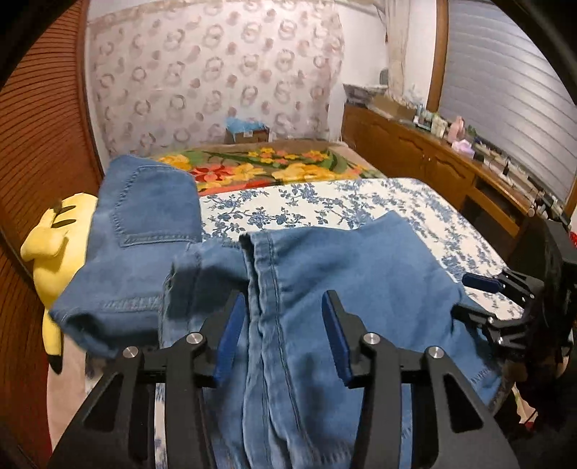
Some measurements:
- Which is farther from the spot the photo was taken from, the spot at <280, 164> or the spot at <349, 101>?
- The spot at <349, 101>
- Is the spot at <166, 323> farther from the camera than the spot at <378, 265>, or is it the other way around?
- The spot at <378, 265>
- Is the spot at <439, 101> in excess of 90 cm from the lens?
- Yes
